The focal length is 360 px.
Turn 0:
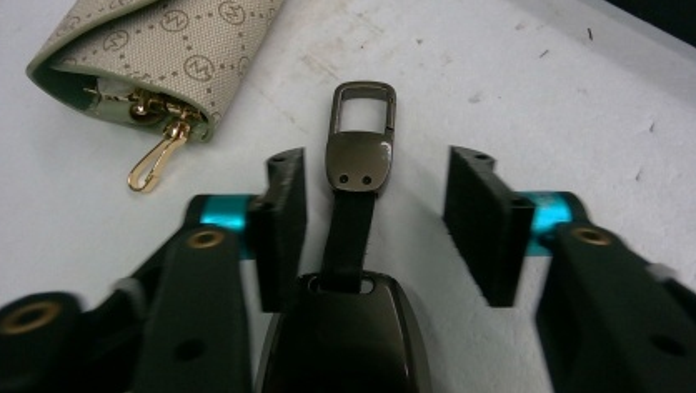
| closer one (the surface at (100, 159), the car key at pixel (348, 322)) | The car key at pixel (348, 322). |
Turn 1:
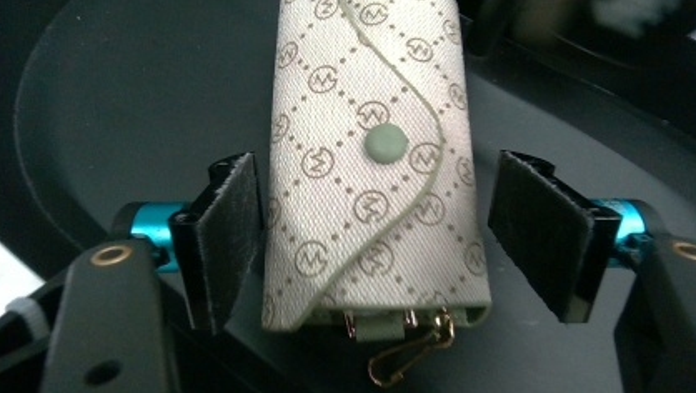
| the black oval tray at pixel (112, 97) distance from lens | 5.2 inches. |
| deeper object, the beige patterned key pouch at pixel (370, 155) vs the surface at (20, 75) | The surface at (20, 75). |
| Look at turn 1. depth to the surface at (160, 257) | 2.9 inches. |
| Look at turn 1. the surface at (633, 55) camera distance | 4.7 inches. |
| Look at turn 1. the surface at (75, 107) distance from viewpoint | 5.1 inches. |
